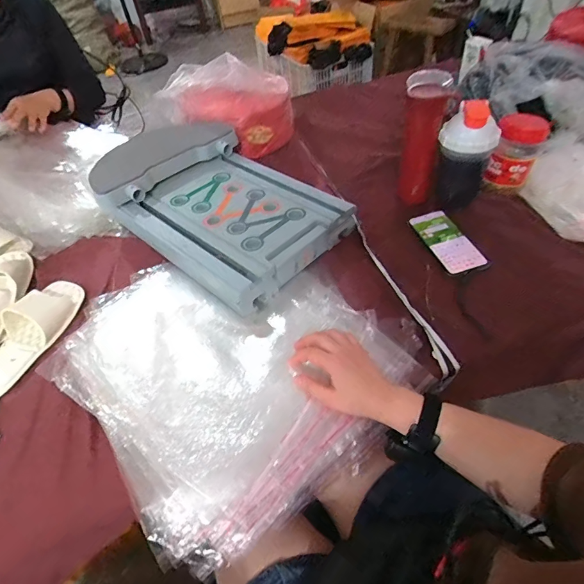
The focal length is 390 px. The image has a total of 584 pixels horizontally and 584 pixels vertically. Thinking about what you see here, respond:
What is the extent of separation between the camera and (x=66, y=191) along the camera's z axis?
0.892 m

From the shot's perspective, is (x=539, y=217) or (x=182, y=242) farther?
(x=539, y=217)

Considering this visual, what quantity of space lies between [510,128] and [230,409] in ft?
2.427

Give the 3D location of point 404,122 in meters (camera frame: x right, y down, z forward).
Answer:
(0.232, -0.349, 0.801)

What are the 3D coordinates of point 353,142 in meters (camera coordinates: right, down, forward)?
(0.155, -0.378, 0.983)

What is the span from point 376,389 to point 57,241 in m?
0.758

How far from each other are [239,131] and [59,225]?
46.8 cm

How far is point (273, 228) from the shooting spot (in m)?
0.703

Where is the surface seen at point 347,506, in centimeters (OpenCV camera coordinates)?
(8.2, 31.8, 57.7)

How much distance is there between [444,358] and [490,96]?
84.4 centimetres

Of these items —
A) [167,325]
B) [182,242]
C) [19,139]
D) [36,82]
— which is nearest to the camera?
[167,325]

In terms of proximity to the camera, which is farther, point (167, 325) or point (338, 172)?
point (338, 172)

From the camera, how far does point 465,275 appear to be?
670 millimetres

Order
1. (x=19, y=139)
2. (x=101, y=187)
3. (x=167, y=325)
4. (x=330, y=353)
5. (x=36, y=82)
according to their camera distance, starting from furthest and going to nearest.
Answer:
(x=36, y=82), (x=19, y=139), (x=101, y=187), (x=167, y=325), (x=330, y=353)

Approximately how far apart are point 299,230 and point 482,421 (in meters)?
0.408

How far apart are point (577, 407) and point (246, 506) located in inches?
48.88

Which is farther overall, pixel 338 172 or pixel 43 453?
pixel 338 172

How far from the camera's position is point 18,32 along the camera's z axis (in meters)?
1.109

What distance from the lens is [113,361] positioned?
0.586 metres

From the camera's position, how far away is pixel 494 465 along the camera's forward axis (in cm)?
44.7

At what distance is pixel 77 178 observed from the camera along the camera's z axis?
917 mm

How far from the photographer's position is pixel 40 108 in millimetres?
1067

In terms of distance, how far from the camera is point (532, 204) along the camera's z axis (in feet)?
2.705
